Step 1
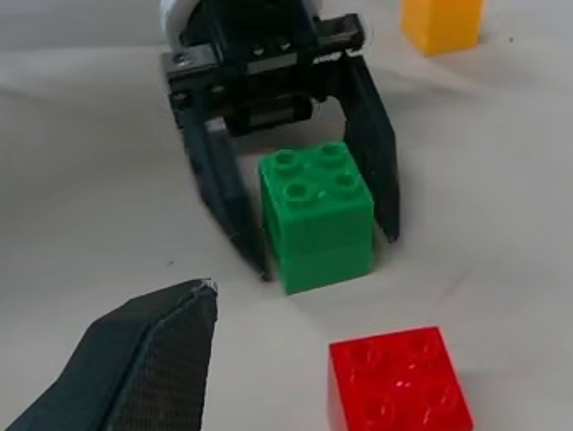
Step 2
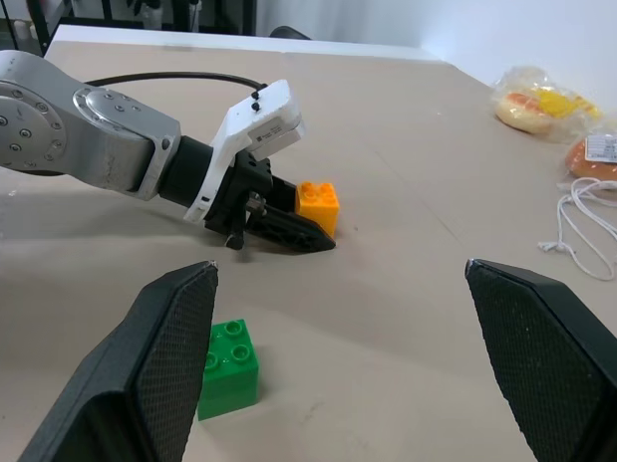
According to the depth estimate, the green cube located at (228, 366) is 19.3 cm from the camera.
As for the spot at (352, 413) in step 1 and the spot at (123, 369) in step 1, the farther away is the spot at (352, 413) in step 1.
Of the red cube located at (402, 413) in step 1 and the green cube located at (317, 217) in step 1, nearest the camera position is the red cube.
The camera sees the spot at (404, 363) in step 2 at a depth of 24.6 cm.
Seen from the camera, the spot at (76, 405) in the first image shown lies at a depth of 6.7 cm.
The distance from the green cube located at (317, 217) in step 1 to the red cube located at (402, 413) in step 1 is 7.5 cm.
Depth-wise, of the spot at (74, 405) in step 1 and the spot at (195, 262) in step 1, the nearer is the spot at (74, 405) in step 1.
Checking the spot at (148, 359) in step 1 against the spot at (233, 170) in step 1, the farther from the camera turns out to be the spot at (233, 170) in step 1.
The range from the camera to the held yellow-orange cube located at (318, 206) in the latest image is 31.0 cm.
